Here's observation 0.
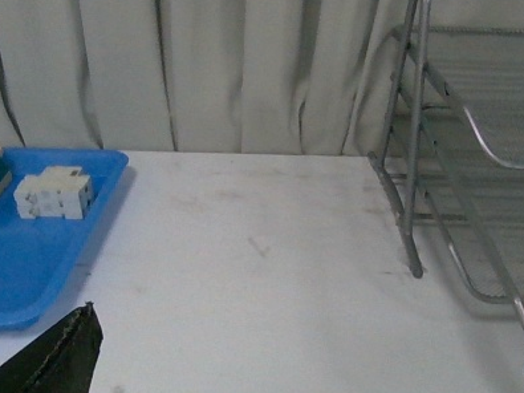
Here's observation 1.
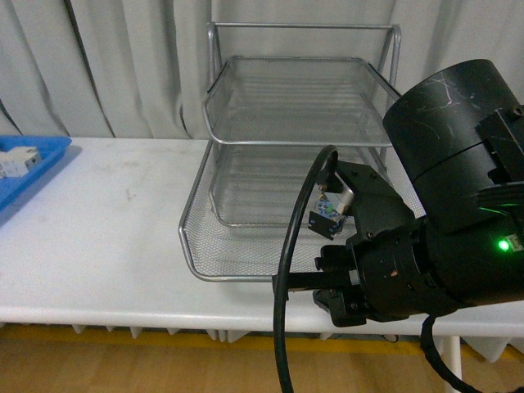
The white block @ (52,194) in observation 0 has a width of nine centimetres.
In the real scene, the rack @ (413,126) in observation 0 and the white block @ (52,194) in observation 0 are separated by forty-one centimetres, point to point.
